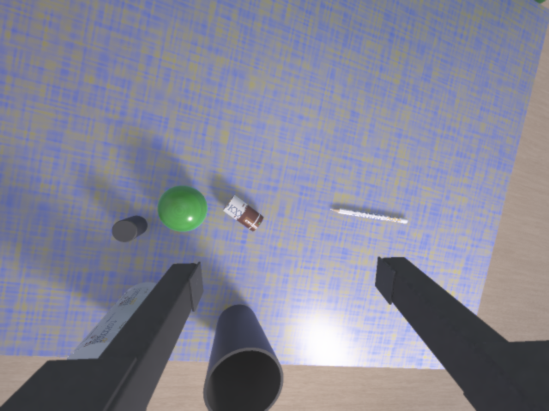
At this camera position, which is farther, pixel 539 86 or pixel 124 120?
pixel 539 86

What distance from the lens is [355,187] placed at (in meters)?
0.37

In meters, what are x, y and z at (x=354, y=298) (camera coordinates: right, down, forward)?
(0.132, 0.153, 0.383)

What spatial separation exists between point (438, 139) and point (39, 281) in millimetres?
607

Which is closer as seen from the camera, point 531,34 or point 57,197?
point 57,197

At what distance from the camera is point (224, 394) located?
25.5 cm

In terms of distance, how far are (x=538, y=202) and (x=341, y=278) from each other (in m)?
1.98

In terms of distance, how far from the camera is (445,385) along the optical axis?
4.816 ft

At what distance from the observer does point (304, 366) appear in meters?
1.23

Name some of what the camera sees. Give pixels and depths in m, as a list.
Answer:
- battery (244, 213): 0.304 m
- ball (182, 208): 0.257 m
- cylinder (129, 229): 0.262 m
- pencil (370, 215): 0.368 m
- cup (243, 370): 0.292 m

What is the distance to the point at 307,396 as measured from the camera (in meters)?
1.25

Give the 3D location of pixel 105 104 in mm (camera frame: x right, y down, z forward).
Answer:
(-203, -123, 281)

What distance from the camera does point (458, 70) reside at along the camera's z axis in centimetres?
39.2

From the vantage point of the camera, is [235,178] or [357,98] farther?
[357,98]

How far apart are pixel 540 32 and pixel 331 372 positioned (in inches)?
58.94

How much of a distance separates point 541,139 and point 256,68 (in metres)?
2.09

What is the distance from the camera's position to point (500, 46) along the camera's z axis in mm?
408

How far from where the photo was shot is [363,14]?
0.35 metres
